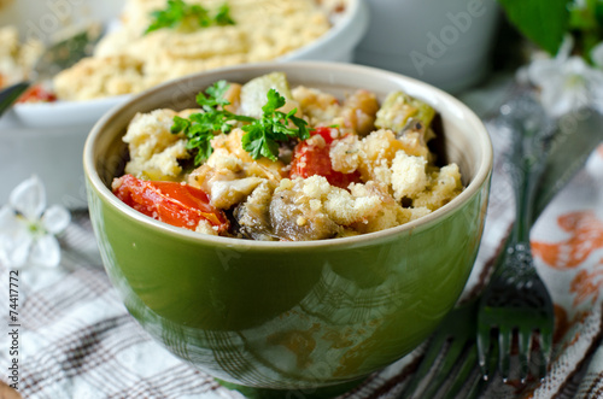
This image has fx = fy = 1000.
The silver fork at column 516, row 262 sits 400 millimetres from the camera.
As for the zucchini piece at column 403, row 112 and the bowl rim at column 326, row 242, the farther away is the zucchini piece.
The distance separating the silver fork at column 516, row 262 and the roasted tomato piece at column 169, row 203 is roughly 153 millimetres.
Relative to the camera, the parsley sprig at column 227, row 121 sits at a depth of 355 millimetres.
